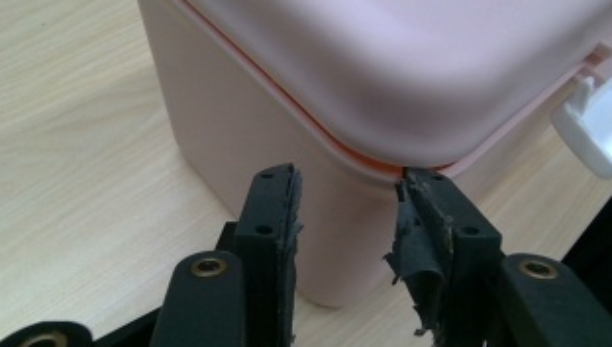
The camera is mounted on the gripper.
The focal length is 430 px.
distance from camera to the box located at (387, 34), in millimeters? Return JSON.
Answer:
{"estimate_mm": 101}
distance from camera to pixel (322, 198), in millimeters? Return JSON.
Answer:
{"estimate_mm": 129}
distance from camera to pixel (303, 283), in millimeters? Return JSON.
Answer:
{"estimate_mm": 201}
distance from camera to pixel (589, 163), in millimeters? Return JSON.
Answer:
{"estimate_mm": 150}
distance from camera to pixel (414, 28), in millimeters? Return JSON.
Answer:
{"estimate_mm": 91}
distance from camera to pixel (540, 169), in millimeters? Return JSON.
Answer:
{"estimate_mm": 279}
